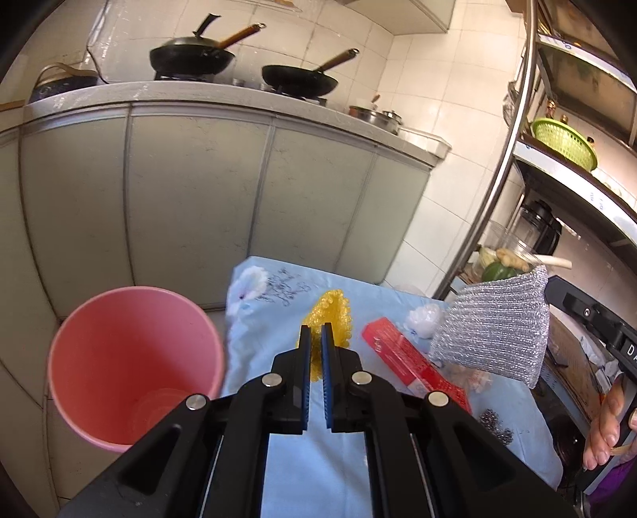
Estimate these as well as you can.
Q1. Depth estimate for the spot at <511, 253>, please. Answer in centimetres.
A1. 45.6 cm

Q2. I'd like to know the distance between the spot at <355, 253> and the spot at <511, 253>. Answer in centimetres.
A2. 69.0 cm

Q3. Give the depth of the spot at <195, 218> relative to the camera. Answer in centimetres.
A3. 63.7 cm

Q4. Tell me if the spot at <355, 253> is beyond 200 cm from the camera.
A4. no

